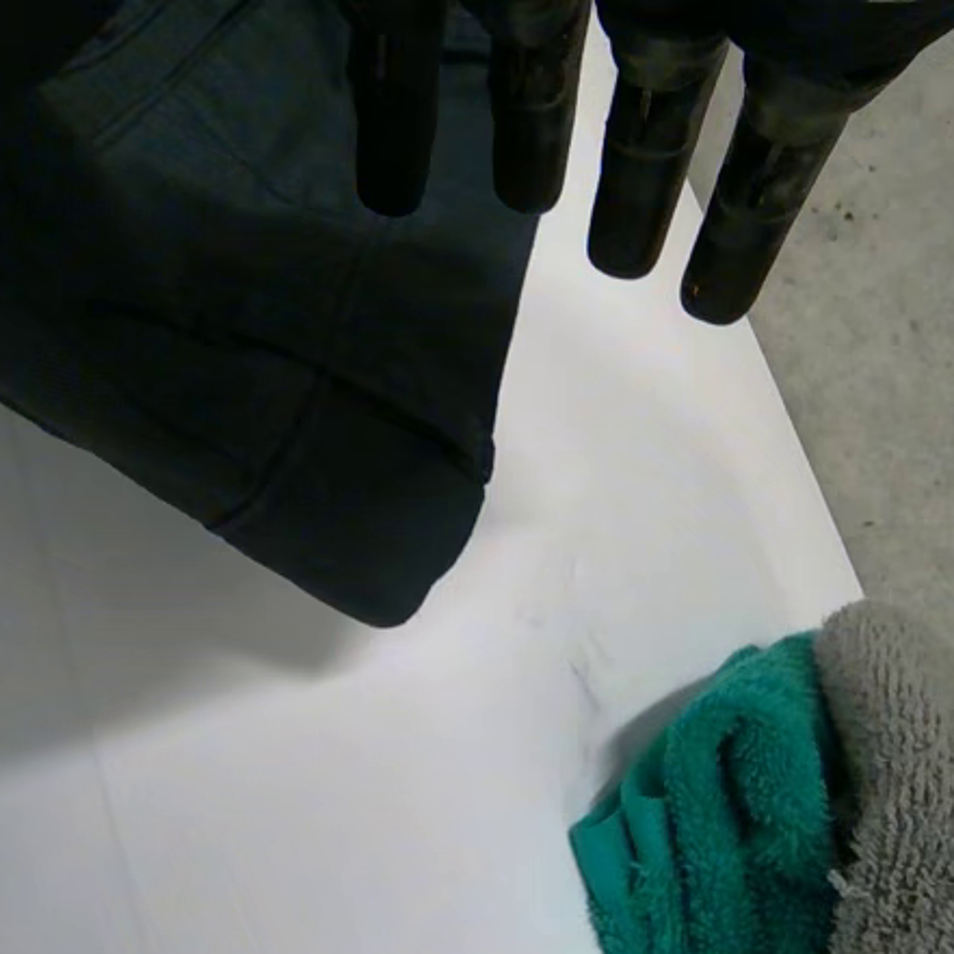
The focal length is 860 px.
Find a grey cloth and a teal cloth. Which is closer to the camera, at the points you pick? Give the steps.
Grey cloth: at (948, 913), depth ≈ 15.8 cm
Teal cloth: at (704, 859), depth ≈ 20.3 cm
Compare the depths: 15.8 < 20.3
Answer: grey cloth
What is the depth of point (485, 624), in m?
0.227
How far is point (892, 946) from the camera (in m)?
0.161
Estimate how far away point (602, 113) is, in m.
0.476
